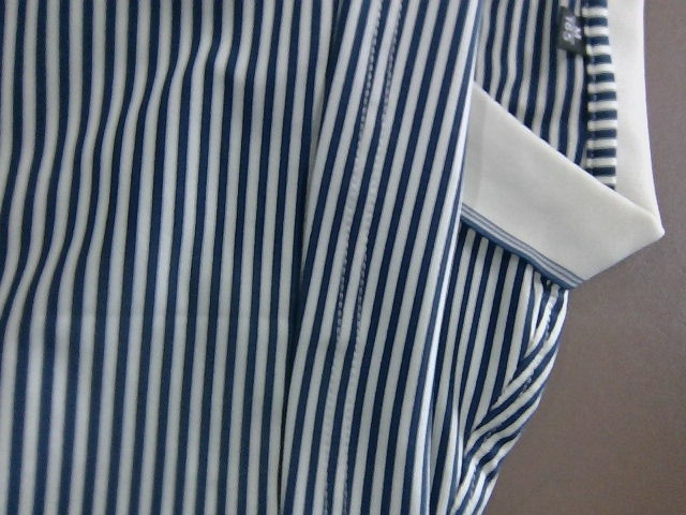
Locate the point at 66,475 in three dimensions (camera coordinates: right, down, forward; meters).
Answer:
(-0.080, 0.064, 0.143)

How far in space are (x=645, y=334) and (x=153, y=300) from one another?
180 mm

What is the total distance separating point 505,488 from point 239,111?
0.523 ft

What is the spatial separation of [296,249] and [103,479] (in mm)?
88

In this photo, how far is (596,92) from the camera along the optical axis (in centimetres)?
17.5

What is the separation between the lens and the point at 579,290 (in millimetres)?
186

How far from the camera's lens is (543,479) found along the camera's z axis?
182 mm

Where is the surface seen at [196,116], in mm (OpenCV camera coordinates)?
(-45, -42, 150)

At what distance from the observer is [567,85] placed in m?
0.175

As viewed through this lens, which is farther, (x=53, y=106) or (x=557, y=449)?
(x=557, y=449)

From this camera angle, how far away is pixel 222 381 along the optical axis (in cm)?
15.3

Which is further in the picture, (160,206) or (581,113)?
(581,113)

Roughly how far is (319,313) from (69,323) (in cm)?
7.3

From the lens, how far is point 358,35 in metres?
0.154

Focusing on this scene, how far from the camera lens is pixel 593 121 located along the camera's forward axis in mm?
176

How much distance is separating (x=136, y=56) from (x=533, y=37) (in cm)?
13.4

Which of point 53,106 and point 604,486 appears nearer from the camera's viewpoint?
point 53,106

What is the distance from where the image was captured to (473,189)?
0.556 ft

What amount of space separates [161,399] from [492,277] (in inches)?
4.52

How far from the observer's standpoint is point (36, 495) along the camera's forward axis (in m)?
0.141

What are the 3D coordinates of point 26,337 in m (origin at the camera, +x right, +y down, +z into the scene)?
(-0.090, 0.023, 0.140)
